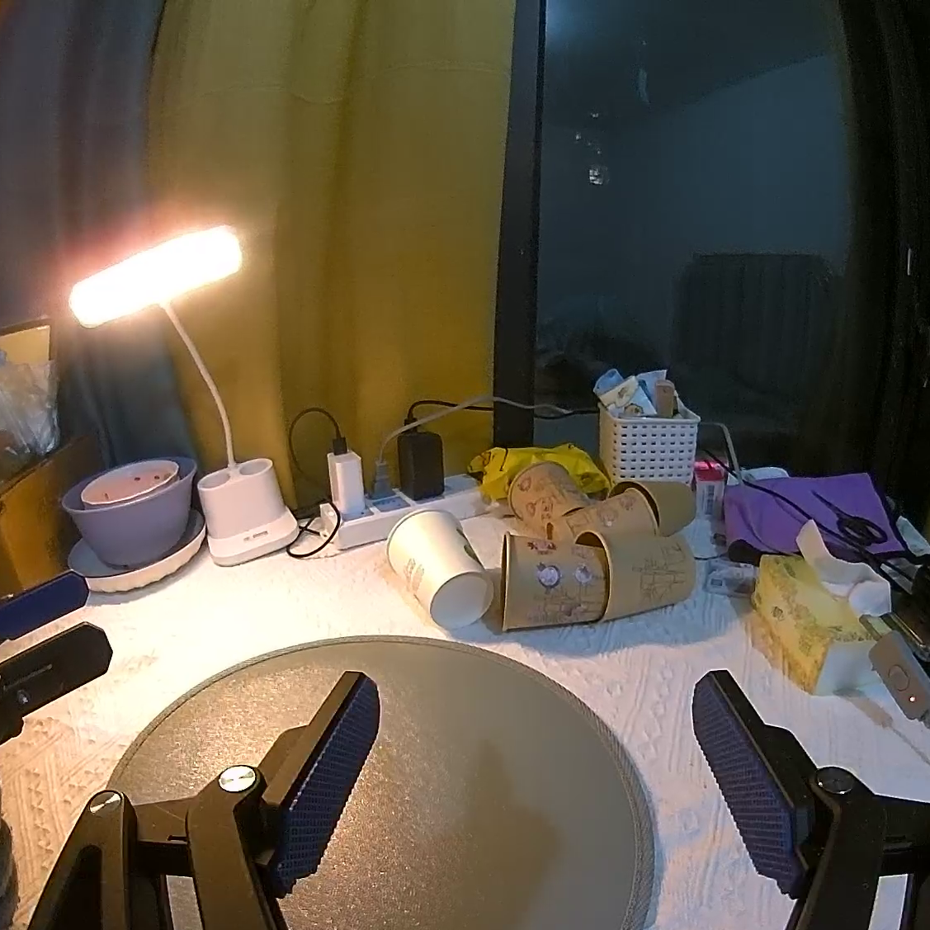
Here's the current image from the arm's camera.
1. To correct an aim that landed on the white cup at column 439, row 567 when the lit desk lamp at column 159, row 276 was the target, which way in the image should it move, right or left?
Left
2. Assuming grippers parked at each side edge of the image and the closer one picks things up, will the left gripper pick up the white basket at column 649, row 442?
No
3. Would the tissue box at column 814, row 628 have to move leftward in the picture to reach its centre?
Yes
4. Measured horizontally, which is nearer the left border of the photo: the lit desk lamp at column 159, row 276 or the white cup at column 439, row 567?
The lit desk lamp
